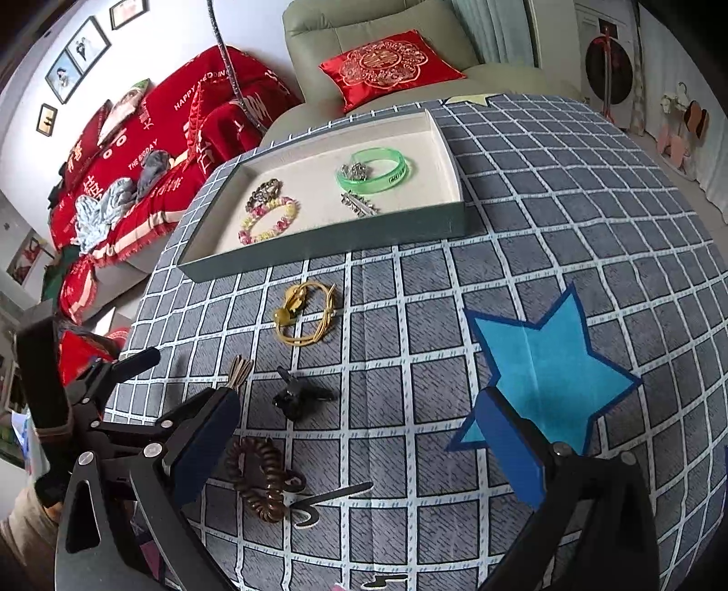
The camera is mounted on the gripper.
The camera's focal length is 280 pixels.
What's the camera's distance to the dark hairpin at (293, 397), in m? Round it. approximately 0.16 m
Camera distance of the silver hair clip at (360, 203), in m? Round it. approximately 0.24 m
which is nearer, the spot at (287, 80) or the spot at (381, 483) the spot at (381, 483)
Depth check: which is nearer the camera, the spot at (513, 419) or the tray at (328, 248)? the spot at (513, 419)
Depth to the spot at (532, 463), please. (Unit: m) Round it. approximately 0.06 m
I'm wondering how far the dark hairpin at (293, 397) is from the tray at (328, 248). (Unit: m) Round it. approximately 0.12 m
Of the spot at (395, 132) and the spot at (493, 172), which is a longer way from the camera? the spot at (395, 132)
